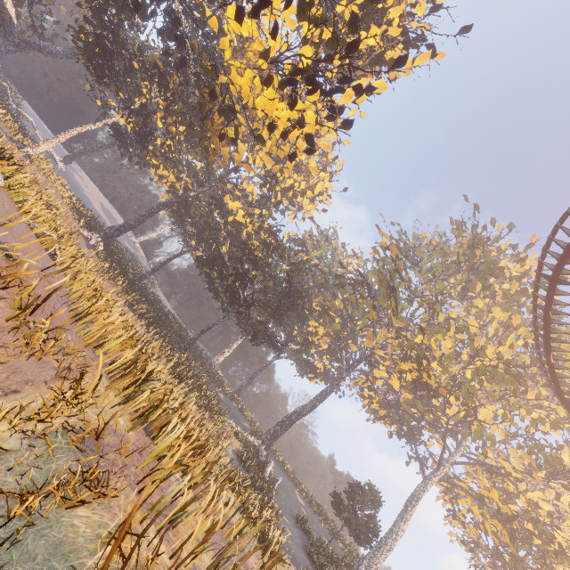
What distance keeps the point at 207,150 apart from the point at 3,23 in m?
28.5

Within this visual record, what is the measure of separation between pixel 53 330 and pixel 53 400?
1740 mm

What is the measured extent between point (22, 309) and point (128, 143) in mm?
46192

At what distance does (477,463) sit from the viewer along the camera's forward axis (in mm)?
26672

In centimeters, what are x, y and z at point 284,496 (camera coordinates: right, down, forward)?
(-4, 1970, 2655)

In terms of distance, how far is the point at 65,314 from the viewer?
8102 millimetres

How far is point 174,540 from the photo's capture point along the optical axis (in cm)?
554

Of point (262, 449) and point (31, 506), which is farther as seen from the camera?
point (262, 449)

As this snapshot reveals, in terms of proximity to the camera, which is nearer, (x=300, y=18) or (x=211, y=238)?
(x=300, y=18)

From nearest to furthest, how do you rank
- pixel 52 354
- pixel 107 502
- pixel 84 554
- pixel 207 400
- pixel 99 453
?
pixel 84 554, pixel 107 502, pixel 99 453, pixel 52 354, pixel 207 400

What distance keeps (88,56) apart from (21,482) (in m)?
39.3

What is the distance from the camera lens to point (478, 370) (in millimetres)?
24578

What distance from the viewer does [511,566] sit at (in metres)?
23.7

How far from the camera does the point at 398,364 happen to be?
30.0 m

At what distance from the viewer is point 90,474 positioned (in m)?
4.88

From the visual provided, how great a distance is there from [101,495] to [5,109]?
159 feet

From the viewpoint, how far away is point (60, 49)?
3706cm

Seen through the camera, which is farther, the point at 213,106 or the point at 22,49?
the point at 22,49

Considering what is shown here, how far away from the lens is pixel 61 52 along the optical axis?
1464 inches

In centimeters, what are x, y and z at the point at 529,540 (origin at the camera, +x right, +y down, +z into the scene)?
(2118, 2210, 2469)

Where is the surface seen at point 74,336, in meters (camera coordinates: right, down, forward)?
(-5.38, 1.31, 7.28)

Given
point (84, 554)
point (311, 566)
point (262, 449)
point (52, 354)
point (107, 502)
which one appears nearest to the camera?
point (84, 554)

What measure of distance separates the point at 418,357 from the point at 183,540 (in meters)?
26.3
